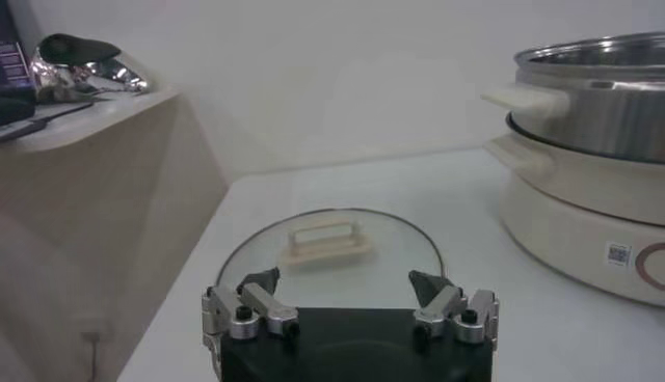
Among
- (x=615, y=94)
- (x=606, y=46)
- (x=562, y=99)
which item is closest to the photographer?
(x=615, y=94)

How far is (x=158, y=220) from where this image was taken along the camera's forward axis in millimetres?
802

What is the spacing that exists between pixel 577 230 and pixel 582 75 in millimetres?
149

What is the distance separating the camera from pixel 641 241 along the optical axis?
0.978 ft

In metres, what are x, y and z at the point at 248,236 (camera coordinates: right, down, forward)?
(-0.130, 0.067, 0.523)

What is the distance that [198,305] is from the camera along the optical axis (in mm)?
399

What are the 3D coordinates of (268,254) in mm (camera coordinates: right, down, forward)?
(-90, 85, 469)

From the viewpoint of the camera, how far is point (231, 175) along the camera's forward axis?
75.6cm

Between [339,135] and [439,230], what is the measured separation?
32.4 cm

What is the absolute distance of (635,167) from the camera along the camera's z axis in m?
0.277

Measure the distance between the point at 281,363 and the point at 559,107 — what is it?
318mm

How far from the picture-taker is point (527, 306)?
0.344m

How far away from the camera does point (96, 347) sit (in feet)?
3.257

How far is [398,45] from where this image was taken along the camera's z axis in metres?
0.638

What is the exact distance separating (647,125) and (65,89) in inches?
31.03

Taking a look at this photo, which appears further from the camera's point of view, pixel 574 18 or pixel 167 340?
pixel 574 18

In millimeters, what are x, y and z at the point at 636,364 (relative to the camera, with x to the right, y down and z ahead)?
(248, 141, 279)

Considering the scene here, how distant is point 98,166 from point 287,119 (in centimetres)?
43.0

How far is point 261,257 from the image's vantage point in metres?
0.464

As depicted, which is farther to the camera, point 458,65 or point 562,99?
point 458,65

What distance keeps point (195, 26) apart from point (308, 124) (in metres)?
0.271

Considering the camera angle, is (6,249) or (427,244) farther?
(6,249)

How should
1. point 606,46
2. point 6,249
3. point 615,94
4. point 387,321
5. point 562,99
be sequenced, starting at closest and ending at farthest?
point 387,321
point 615,94
point 562,99
point 606,46
point 6,249
